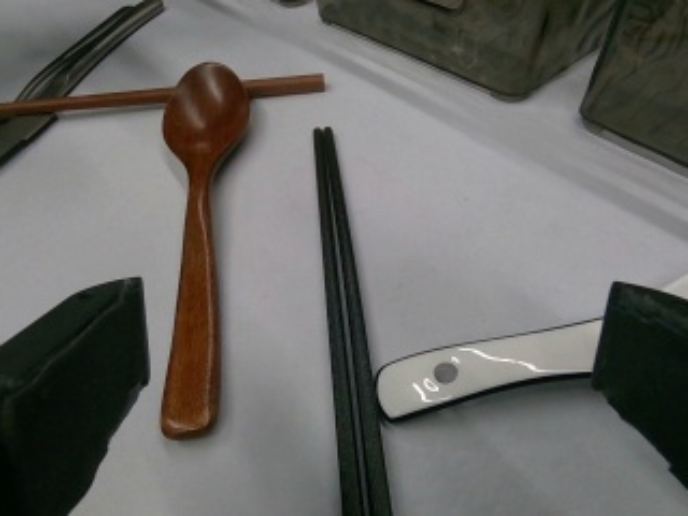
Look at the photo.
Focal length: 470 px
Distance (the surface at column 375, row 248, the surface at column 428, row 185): 3.8 cm
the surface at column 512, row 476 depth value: 11.7 cm
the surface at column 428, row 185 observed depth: 18.8 cm
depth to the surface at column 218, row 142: 19.9 cm
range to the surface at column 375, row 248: 17.0 cm
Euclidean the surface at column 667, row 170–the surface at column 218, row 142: 17.8 cm
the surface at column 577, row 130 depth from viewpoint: 20.1 cm
